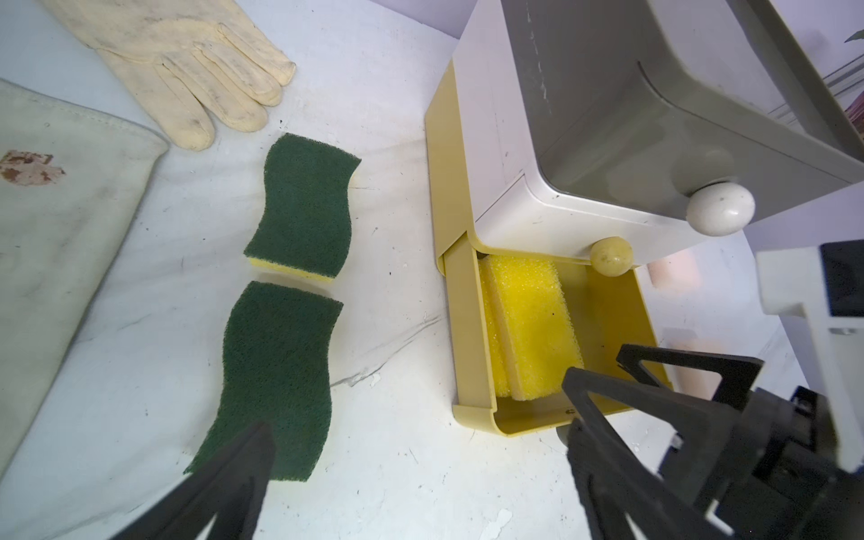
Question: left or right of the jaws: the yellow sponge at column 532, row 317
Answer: right

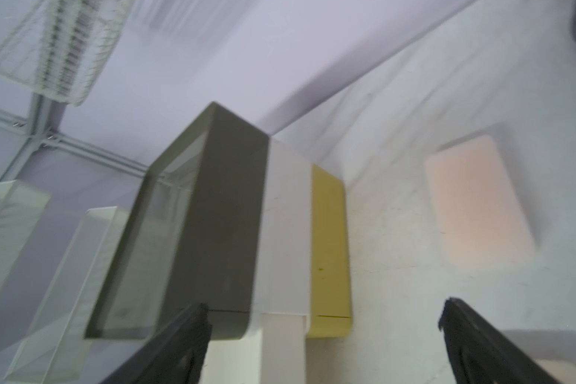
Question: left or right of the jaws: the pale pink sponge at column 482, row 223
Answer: right

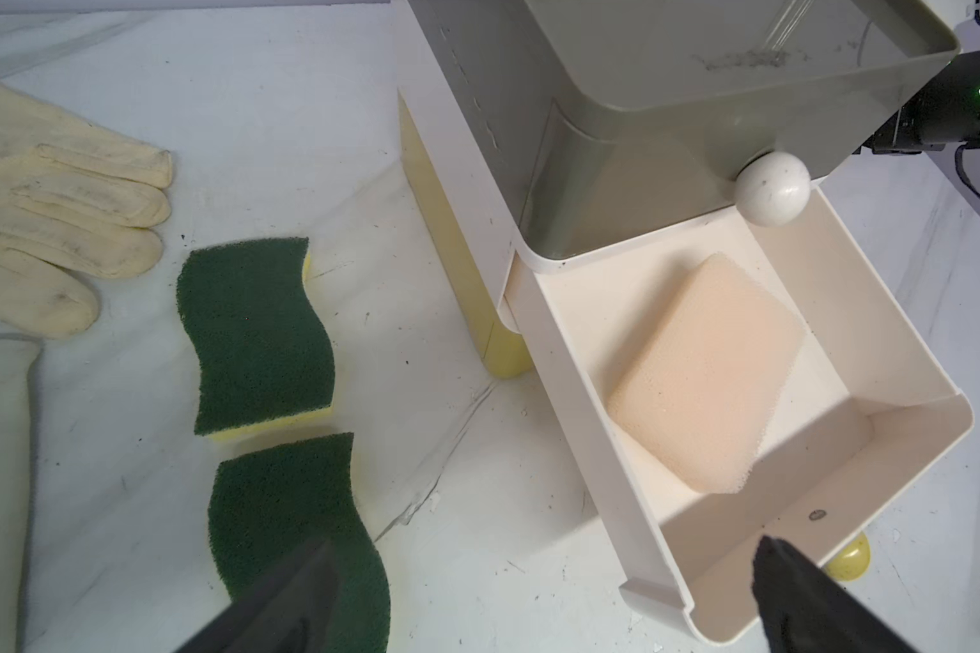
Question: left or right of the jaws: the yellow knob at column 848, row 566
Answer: right

